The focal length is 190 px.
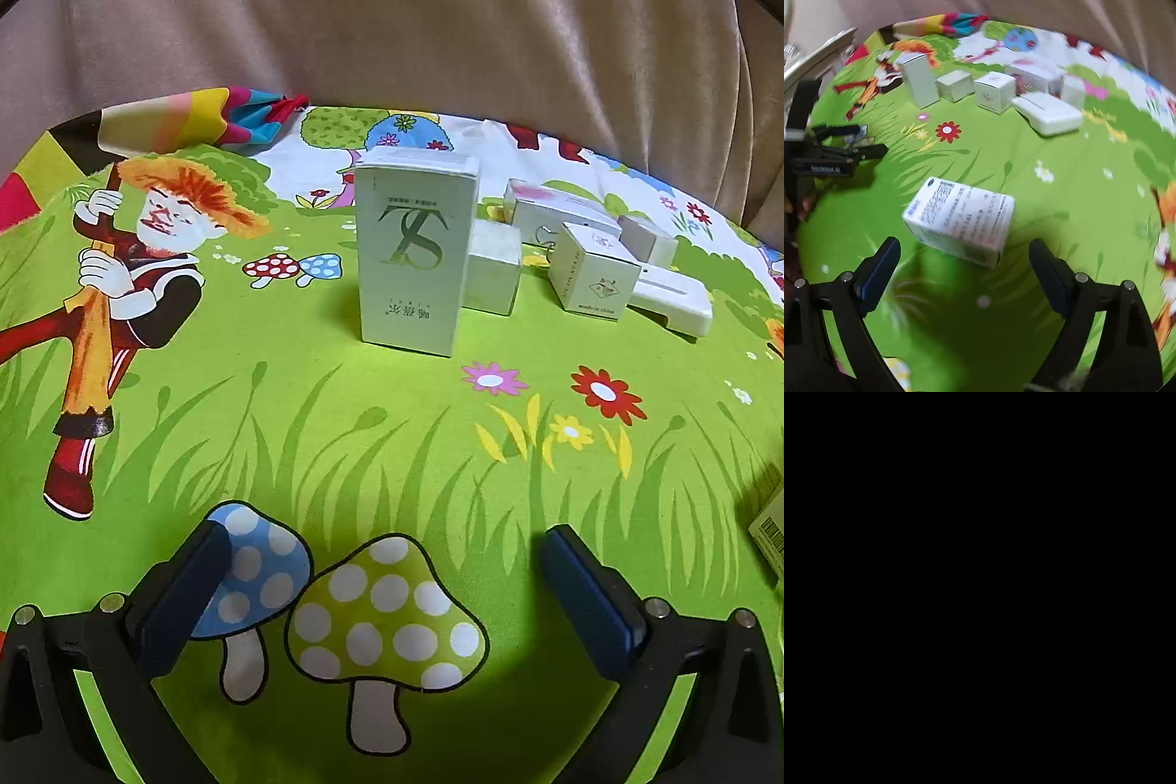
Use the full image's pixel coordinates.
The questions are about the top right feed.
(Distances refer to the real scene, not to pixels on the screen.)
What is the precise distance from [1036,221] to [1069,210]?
33 mm

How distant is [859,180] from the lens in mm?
196

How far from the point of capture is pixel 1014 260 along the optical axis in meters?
0.137

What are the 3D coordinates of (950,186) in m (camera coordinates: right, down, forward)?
(-0.020, -0.007, 0.127)

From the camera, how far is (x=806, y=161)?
0.403ft

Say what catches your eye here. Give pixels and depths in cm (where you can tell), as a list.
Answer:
- flat white case (1047,113): 18.3 cm
- silver rail (791,75)
- white printed box (960,218): 11.4 cm

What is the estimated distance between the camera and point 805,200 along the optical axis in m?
0.165

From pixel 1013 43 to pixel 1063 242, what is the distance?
476 mm

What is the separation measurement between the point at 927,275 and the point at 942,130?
17.0cm

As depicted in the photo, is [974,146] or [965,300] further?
[974,146]

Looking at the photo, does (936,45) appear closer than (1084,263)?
No

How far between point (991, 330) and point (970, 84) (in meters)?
0.301

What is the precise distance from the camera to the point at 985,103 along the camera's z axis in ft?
0.737

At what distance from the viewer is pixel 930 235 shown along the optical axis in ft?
0.400

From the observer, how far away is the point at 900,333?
0.111 metres

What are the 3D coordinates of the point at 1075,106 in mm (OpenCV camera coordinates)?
(133, -119, 208)

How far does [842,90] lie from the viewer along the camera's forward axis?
263 mm

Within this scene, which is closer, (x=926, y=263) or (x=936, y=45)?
(x=926, y=263)
